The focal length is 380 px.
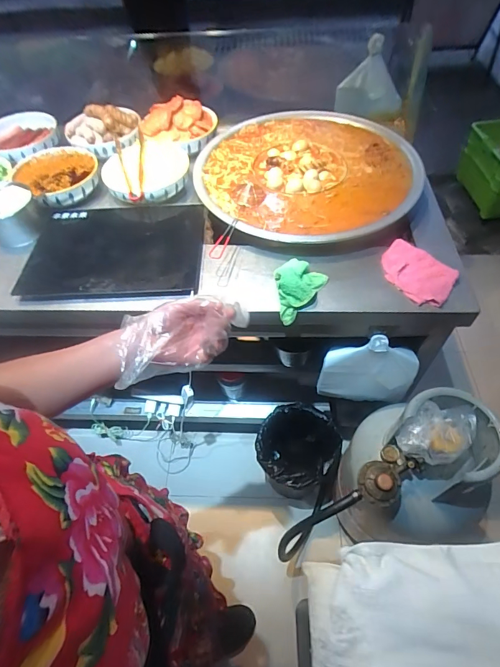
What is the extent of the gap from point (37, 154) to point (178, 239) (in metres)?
0.528

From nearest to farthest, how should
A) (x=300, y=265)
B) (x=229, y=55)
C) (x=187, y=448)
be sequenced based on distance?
(x=300, y=265) < (x=187, y=448) < (x=229, y=55)

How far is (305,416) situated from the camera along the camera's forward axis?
122.6 cm

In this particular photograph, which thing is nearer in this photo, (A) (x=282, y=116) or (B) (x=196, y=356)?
(B) (x=196, y=356)

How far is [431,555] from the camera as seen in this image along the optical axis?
0.428m

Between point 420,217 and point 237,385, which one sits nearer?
point 420,217

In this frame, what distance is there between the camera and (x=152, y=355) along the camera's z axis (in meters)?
0.447

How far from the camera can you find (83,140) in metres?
1.078

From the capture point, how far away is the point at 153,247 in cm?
88.7

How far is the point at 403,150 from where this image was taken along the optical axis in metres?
1.017

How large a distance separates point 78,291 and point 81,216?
273 millimetres

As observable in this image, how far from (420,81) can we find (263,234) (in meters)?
0.714

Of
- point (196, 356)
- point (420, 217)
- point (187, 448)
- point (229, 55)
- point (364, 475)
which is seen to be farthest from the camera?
point (229, 55)

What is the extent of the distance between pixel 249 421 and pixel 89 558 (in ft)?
3.536

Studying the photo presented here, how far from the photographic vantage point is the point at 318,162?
3.207 ft

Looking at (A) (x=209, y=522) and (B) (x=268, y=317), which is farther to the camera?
(A) (x=209, y=522)

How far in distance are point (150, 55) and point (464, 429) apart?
1.651 meters

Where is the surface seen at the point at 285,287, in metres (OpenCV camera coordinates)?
(0.071, -0.093, 0.762)

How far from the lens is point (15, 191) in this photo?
0.895 meters

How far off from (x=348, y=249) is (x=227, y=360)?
461 mm

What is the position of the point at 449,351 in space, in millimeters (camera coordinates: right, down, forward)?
(902, 80, 1699)

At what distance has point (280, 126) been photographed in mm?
1098

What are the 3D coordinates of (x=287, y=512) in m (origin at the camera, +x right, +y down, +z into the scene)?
(0.125, 0.604, 1.269)
